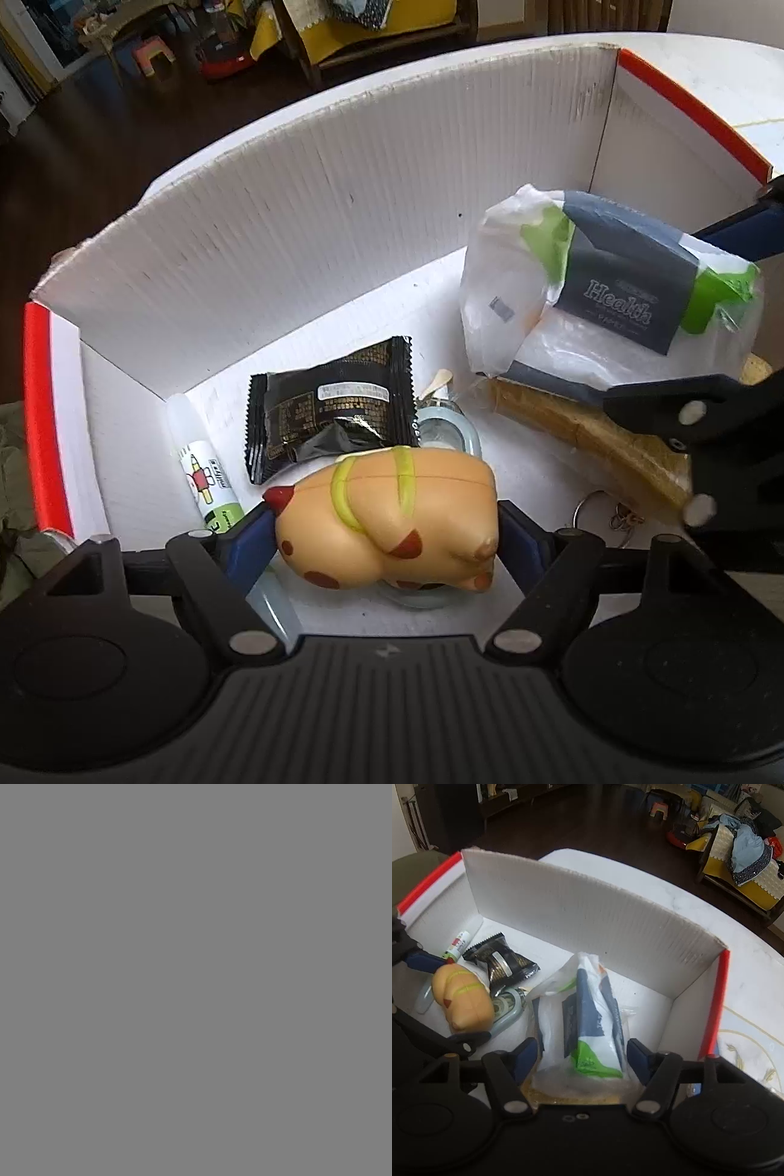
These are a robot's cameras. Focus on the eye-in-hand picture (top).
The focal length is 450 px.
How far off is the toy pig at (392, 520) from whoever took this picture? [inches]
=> That's 4.8 inches.
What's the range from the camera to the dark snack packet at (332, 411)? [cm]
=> About 17.5 centimetres.
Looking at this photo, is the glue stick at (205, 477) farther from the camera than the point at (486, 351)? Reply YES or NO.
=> YES.
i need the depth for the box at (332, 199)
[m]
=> The depth is 0.172 metres.
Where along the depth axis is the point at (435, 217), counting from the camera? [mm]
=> About 207 millimetres.
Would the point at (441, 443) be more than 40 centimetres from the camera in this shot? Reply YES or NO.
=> NO.
